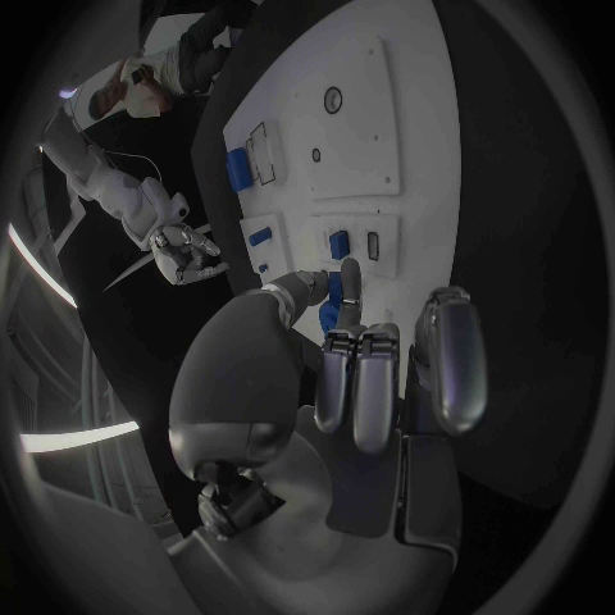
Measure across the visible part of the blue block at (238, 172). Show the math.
Real size ≈ 6.0 cm
Edge pixels: (234, 150), (242, 189)
Size in the image = √((242 − 234)² + (189 − 150)²) = 40 px
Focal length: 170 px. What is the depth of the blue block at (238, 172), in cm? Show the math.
Depth = focal length × real size ÷ size in the image = 170 × 6.0 ÷ 40 = 25.5 cm
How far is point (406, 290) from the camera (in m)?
0.166
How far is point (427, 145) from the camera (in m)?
0.095
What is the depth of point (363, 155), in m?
0.130
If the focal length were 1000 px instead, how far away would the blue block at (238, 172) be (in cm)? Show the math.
Depth = focal length × real size ÷ size in the image = 1000 × 6.0 ÷ 40 = 150.0 cm
